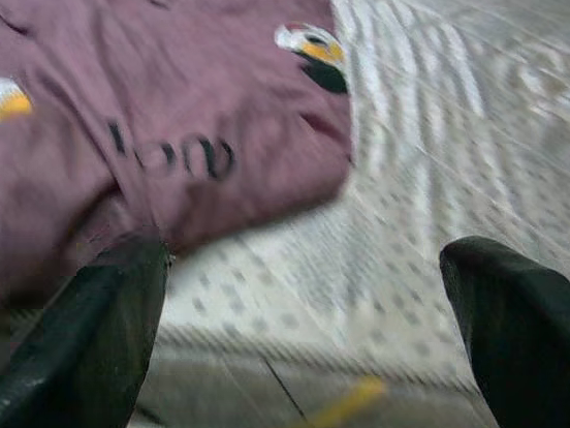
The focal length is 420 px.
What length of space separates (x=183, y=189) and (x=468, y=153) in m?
0.286

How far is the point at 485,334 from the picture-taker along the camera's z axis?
0.084 metres

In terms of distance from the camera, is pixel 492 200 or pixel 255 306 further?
pixel 492 200

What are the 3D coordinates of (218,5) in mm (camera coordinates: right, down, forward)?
(-74, -231, 469)

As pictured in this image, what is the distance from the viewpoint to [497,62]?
548 mm

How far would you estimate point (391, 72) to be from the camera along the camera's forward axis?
1.588 feet

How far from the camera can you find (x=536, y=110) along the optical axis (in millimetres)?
477

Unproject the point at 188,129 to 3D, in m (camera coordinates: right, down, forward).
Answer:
(-0.056, -0.049, 0.244)

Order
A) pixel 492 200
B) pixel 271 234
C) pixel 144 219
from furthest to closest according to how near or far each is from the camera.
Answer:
pixel 492 200 > pixel 271 234 > pixel 144 219

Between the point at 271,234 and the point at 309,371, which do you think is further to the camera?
the point at 271,234

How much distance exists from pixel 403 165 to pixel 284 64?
148 millimetres

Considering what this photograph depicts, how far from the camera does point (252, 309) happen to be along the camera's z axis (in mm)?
251

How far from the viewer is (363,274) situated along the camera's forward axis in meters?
0.283

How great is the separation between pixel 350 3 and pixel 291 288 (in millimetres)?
497

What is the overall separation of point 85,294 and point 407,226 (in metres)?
0.283

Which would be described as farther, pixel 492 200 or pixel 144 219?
pixel 492 200

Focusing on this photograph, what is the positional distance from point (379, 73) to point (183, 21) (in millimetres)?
219

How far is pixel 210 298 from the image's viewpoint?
0.826 feet

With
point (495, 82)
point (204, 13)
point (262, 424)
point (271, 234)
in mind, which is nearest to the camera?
point (262, 424)

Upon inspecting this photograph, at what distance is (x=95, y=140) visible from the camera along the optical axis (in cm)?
21.1

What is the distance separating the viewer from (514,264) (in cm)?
7.8

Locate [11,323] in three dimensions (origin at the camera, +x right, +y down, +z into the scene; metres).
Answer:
(-0.141, 0.056, 0.213)

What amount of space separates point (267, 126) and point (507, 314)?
0.223 m
